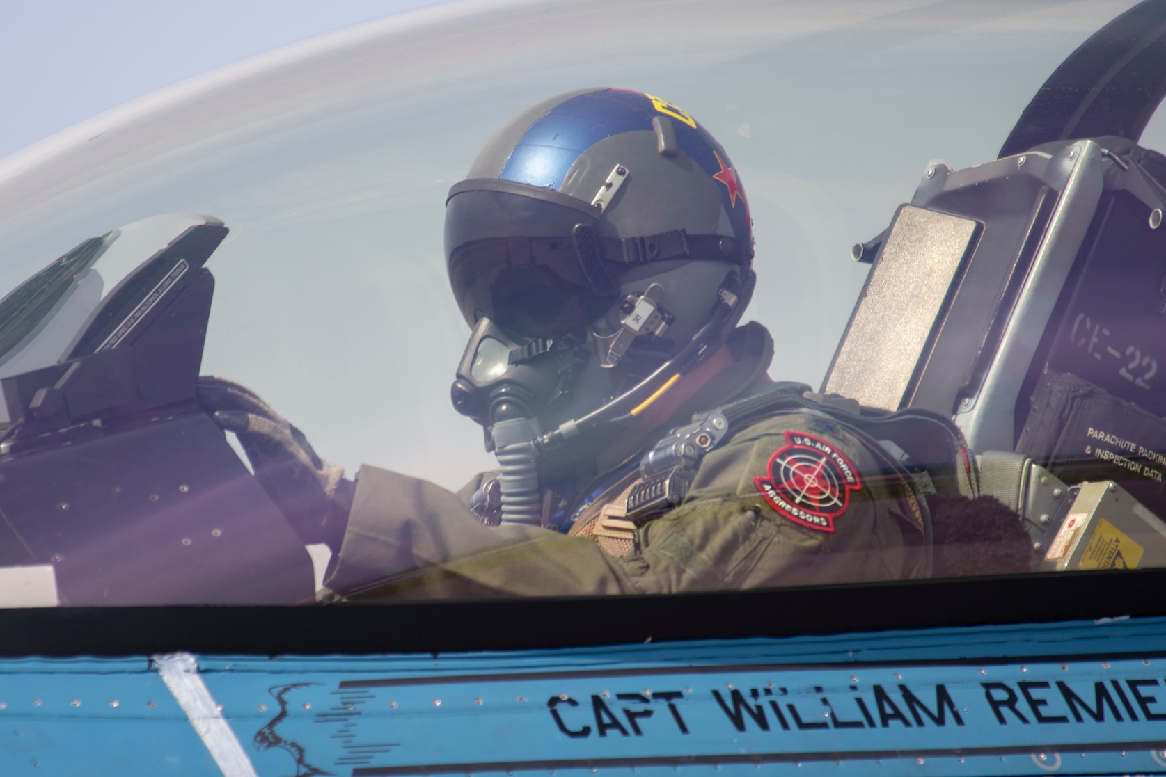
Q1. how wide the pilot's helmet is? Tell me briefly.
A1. That'd be about 0.291 m.

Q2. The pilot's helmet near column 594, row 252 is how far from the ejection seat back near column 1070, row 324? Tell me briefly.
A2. I get 0.431 m.

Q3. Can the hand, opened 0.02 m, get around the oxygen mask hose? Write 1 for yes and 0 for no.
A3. 0

